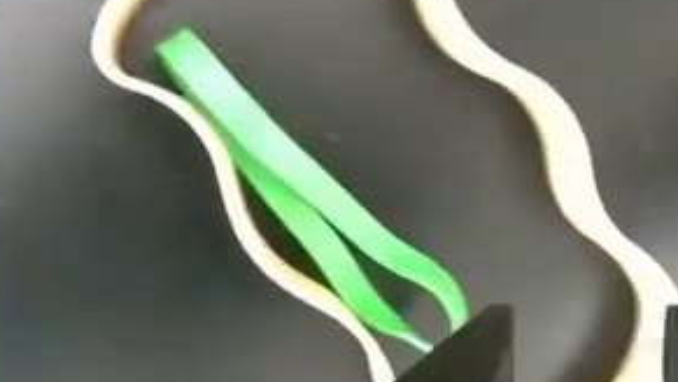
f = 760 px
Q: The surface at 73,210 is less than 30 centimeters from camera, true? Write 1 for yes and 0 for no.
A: 1
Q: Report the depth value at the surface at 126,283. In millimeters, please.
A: about 150 millimeters
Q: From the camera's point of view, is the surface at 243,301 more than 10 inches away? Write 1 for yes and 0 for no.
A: 0
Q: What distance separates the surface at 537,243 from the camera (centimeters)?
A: about 16.9 centimeters
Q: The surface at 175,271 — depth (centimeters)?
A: about 15.1 centimeters
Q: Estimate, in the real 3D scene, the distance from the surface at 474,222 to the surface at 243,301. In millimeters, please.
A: about 51 millimeters
